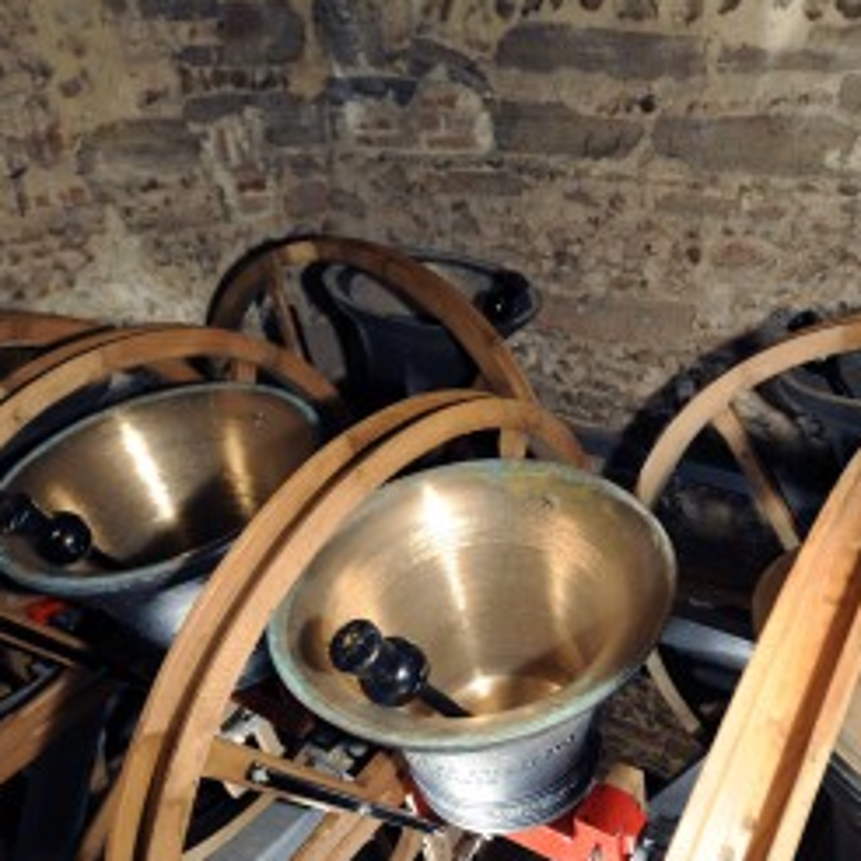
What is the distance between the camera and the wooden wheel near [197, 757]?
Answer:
64.5 inches
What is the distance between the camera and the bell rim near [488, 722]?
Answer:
63.8 inches
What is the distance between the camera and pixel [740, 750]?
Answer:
43.8 inches
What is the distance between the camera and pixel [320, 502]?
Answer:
66.3 inches
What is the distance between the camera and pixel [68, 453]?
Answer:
95.6 inches
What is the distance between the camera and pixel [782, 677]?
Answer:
45.0 inches
